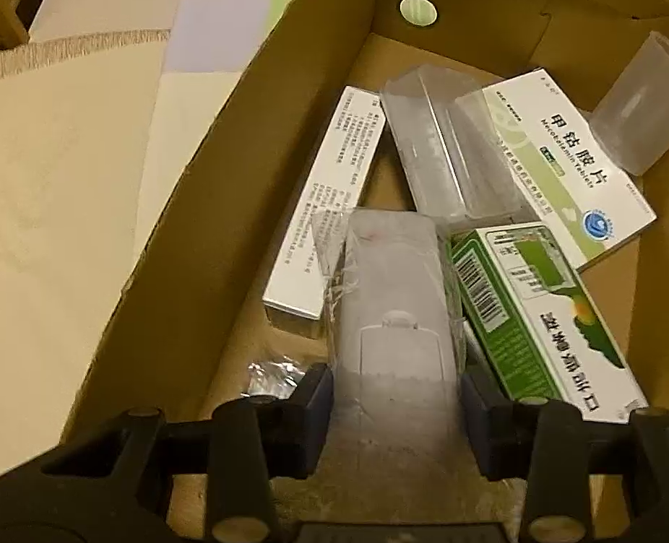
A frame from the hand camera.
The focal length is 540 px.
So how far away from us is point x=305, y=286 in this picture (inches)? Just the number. 9.2
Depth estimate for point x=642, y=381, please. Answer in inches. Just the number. 9.4
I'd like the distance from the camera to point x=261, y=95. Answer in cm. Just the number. 18.6
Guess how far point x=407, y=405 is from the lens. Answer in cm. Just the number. 14.9
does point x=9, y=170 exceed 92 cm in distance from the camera No
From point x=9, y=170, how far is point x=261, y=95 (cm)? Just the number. 58.1
